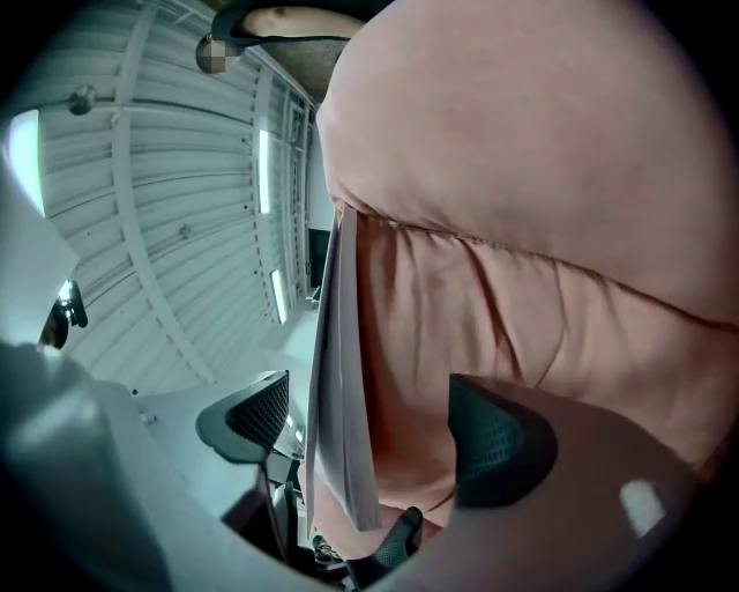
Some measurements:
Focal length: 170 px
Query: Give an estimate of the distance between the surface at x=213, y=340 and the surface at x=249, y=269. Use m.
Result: Approx. 1.34 m.
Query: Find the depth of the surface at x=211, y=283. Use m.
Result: Approx. 1.94 m.
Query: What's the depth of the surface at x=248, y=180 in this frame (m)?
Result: Approx. 2.20 m.
